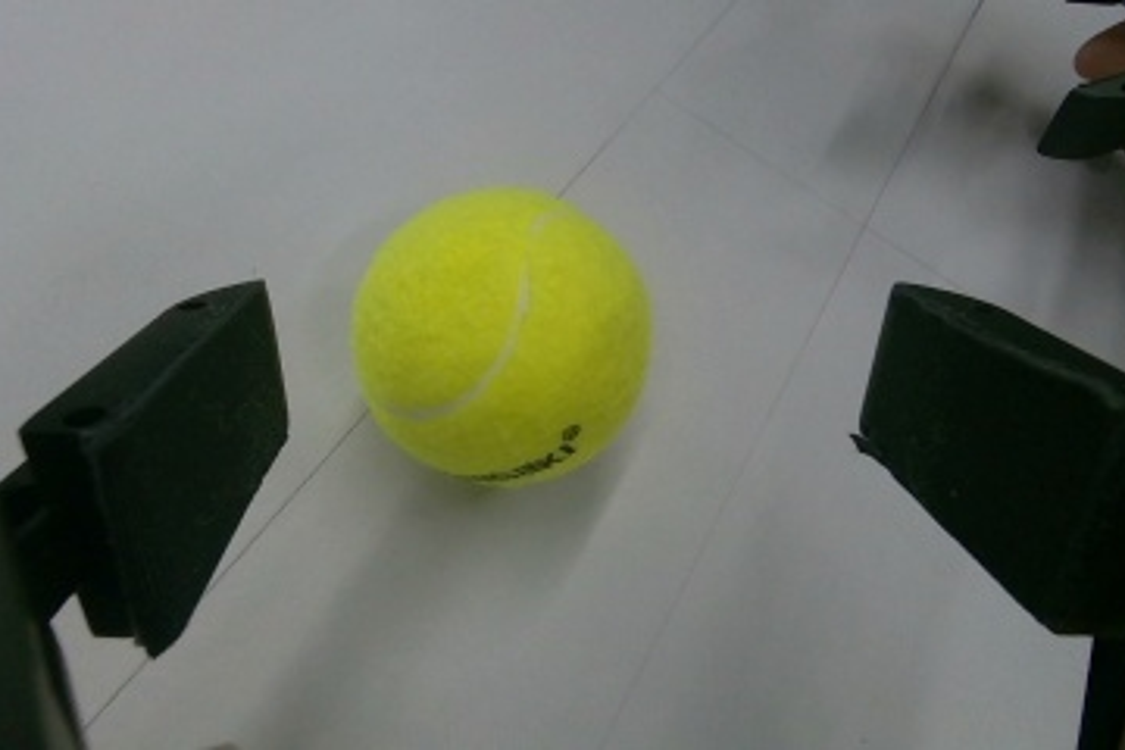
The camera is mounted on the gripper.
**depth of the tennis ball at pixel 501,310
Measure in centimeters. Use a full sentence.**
The range from the camera to the tennis ball at pixel 501,310 is 12.5 cm.

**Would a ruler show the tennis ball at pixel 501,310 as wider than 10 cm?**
No.

